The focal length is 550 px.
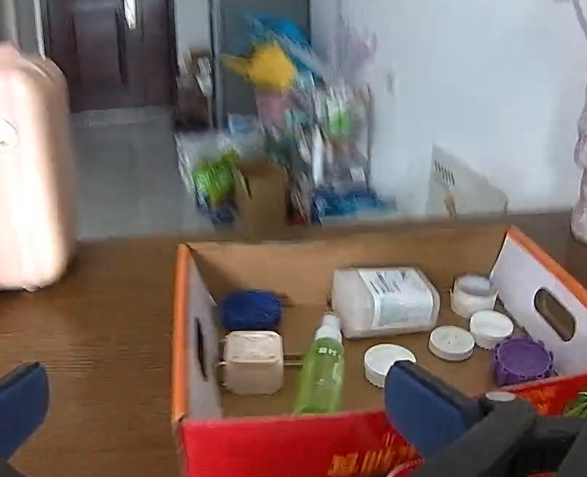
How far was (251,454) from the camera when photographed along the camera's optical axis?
29.0 centimetres

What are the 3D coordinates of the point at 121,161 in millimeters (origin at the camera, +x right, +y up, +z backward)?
(-1124, 509, -3437)

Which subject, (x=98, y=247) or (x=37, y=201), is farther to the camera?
(x=98, y=247)

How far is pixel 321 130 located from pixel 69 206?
161.8 cm

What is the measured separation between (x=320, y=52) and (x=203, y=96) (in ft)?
5.184

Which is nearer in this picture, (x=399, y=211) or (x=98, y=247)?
(x=98, y=247)

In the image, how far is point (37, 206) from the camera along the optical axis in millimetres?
475

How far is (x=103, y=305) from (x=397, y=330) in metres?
0.277

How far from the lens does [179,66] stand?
446.1 centimetres

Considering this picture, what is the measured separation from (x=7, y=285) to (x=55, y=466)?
0.249m

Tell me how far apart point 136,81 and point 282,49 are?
232.9 centimetres

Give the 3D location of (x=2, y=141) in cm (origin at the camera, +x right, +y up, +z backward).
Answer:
(-26.1, 8.9, -43.8)

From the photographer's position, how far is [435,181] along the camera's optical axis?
160.4cm

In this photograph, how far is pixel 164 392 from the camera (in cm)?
39.8

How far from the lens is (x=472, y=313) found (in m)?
0.488

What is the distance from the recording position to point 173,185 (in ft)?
9.939

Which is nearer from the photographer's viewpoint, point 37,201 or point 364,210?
point 37,201

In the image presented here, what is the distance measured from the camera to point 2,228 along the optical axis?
0.473 metres

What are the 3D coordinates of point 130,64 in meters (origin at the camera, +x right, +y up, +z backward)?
(-1.368, 1.501, -4.366)

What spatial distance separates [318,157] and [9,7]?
2785mm

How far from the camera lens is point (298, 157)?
7.647ft

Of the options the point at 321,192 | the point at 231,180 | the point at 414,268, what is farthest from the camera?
the point at 231,180

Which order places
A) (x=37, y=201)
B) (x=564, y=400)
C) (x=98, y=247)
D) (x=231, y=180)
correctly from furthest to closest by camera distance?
(x=231, y=180) > (x=98, y=247) > (x=37, y=201) > (x=564, y=400)
